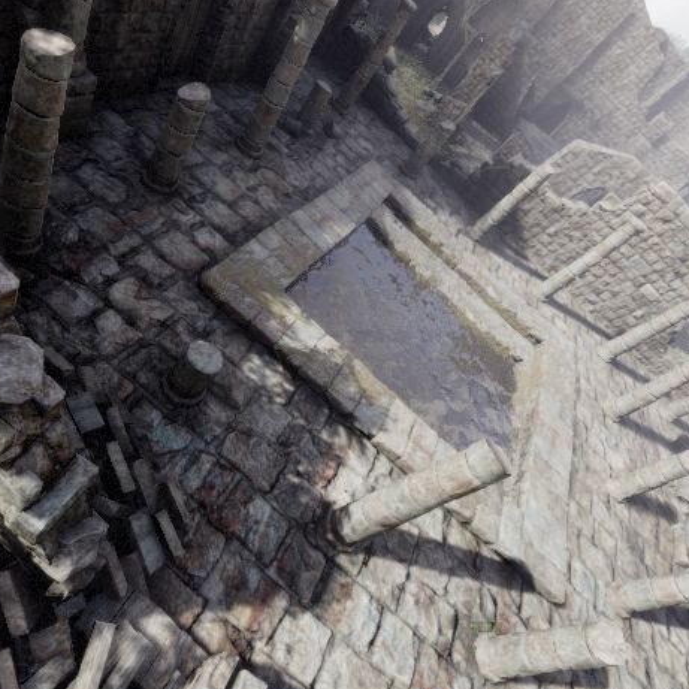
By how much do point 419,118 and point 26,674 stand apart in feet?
103

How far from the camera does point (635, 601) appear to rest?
35.5 feet

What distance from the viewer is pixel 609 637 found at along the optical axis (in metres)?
6.96

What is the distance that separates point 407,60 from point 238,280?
37650mm

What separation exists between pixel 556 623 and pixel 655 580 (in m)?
2.67

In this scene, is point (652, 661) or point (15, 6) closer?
point (15, 6)

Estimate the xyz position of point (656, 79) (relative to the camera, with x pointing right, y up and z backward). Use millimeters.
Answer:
(30087, 25637, -49343)

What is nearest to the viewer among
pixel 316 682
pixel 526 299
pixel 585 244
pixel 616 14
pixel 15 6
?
pixel 316 682

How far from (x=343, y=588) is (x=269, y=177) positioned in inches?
384

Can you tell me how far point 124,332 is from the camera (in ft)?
24.7

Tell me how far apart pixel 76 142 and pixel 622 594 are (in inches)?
593

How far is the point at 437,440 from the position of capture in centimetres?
1008

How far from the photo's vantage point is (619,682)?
993cm

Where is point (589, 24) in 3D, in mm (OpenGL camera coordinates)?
(19857, 26139, -41259)

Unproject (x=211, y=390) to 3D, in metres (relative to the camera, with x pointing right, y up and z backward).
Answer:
(-2.26, -0.79, -7.88)

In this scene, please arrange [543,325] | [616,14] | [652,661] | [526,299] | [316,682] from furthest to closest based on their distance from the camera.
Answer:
[616,14] → [526,299] → [543,325] → [652,661] → [316,682]

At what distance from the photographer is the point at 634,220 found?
16581 mm

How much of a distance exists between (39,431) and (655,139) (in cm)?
5284

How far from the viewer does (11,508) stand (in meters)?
3.75

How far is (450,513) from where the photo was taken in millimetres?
9540

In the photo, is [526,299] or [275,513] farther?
[526,299]

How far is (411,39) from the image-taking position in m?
45.1
